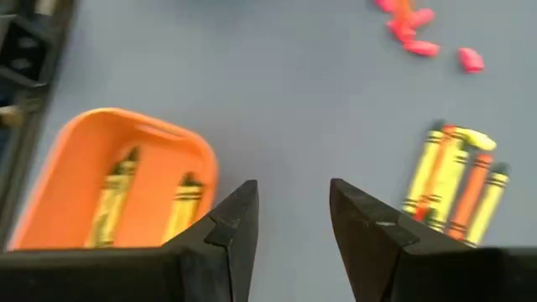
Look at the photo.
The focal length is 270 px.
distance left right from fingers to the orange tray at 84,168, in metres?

0.15 m to the left

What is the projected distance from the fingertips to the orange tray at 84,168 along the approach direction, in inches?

About 3 in

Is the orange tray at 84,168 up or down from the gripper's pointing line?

Down

